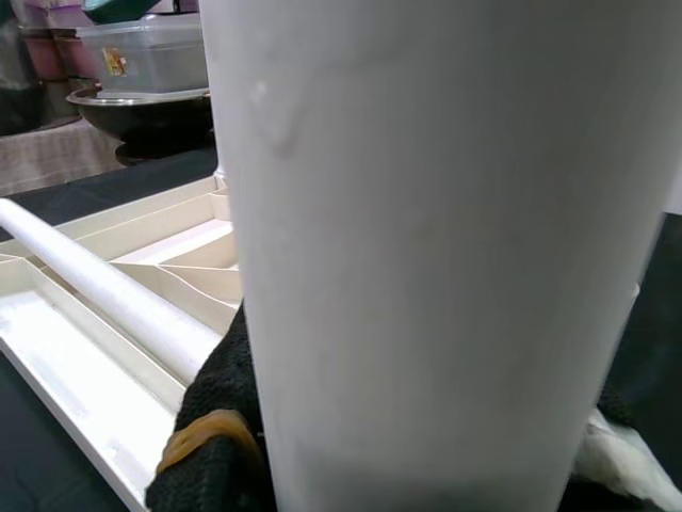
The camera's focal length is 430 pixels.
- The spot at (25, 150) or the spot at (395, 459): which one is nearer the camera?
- The spot at (395, 459)
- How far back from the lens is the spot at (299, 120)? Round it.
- 0.05 meters
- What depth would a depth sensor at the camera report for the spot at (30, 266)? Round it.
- 0.39 meters
